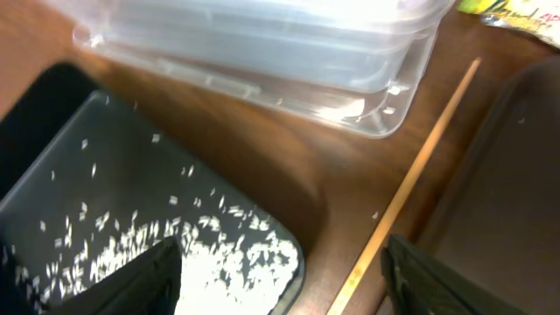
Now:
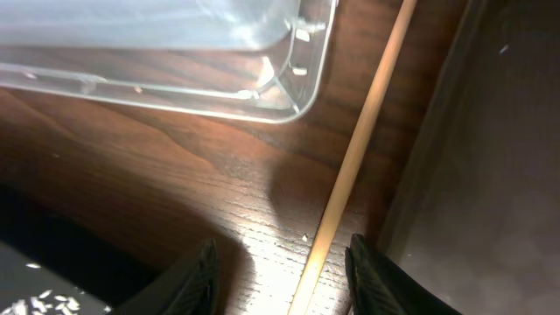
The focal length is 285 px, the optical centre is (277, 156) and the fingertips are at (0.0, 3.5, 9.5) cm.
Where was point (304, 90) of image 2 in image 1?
[390, 122]
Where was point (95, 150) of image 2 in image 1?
[237, 134]
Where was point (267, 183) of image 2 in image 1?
[354, 175]
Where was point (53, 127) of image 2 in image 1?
[213, 114]
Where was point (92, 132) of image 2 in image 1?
[239, 123]
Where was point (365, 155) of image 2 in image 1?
[424, 168]
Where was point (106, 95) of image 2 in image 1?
[256, 101]
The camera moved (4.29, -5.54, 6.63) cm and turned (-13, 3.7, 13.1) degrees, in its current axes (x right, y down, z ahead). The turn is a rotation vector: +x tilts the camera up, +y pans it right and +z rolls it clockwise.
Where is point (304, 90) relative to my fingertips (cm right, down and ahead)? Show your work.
In image 1: (390, 122)
Lens distortion: small
Without the rotation = (390, 122) rotated by (13, -3.7, -13.1) degrees = (357, 31)
Shift in y = 31 - 90 = -59 px
Pixels from centre = 31 - 156 = -125 px
Depth = (focal length * move down - pixels from centre * move ahead) / shift = (285 * (-5.54) - (-125) * 6.63) / (-59) = (-1578.9 - (-828.75)) / (-59) = -750.15 / (-59) = 12.7 cm
Right of the camera = (x - centre x) * depth / focal length = (304 - 277) * 12.7 / 285 = 1.2 cm
Down from the camera = (y - centre y) * depth / focal length = (90 - 156) * 12.7 / 285 = -2.9 cm
From the fingertips = (right, down, depth) - fingertips = (1.2, -2.9, 12.7) - (0.0, 3.5, 9.5) = (1.2, -6.4, 3.2) cm
If I closed now, would that point be between the fingertips? no
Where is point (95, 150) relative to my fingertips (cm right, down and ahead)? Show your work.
In image 1: (237, 134)
Lens distortion: small
Without the rotation = (237, 134) rotated by (13, -3.7, -13.1) degrees = (204, 79)
Shift in x = 204 - 95 = 109 px
Pixels from centre = 204 - 277 = -73 px
Depth = (focal length * move right - pixels from centre * move ahead) / shift = (285 * 4.29 - (-73) * 6.63) / 109 = (1222.65 - (-483.99)) / 109 = 1706.64 / 109 = 15.7 cm
Right of the camera = (x - centre x) * depth / focal length = (95 - 277) * 15.7 / 285 = -10.0 cm
Down from the camera = (y - centre y) * depth / focal length = (150 - 156) * 15.7 / 285 = -0.3 cm
From the fingertips = (right, down, depth) - fingertips = (-10.0, -0.3, 15.7) - (0.0, 3.5, 9.5) = (-10.0, -3.8, 6.2) cm
If I closed now, would that point be between the fingertips? no
